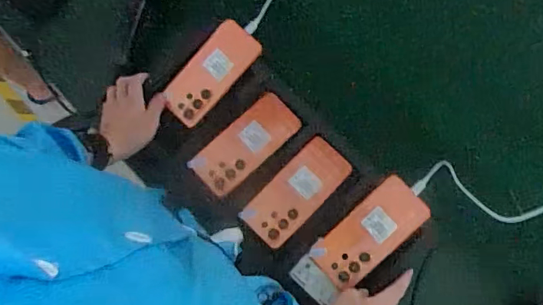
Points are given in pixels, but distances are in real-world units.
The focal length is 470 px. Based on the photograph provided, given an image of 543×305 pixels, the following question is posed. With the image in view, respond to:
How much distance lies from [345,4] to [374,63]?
0.093 m

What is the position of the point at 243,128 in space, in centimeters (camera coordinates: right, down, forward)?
(-4.2, -3.7, 72.4)

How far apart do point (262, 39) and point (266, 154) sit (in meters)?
0.175

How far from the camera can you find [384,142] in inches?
26.59

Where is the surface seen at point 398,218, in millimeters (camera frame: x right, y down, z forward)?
(179, 93, 649)

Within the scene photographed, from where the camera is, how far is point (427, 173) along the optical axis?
643 millimetres

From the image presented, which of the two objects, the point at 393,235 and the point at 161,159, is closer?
the point at 393,235

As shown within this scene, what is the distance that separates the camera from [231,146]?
72.0 cm

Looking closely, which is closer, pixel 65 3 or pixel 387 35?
pixel 387 35

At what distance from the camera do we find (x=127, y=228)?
0.374 meters

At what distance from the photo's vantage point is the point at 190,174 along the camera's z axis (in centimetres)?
71.4

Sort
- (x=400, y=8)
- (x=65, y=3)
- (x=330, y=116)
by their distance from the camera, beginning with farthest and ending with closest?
1. (x=65, y=3)
2. (x=330, y=116)
3. (x=400, y=8)

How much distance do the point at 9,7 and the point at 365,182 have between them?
0.704 m

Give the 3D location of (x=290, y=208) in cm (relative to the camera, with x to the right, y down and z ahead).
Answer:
(2.8, 8.2, 68.8)

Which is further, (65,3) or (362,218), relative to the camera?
(65,3)

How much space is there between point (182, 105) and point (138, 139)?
8.7 cm

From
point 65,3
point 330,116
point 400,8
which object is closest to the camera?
point 400,8

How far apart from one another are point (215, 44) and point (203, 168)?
192 mm

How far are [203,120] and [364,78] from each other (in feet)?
0.828

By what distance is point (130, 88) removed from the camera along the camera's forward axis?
71.5 cm

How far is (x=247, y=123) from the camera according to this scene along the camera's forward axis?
2.379ft

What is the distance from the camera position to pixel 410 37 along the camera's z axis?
64.4 centimetres

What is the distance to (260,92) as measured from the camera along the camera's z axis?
73.0cm
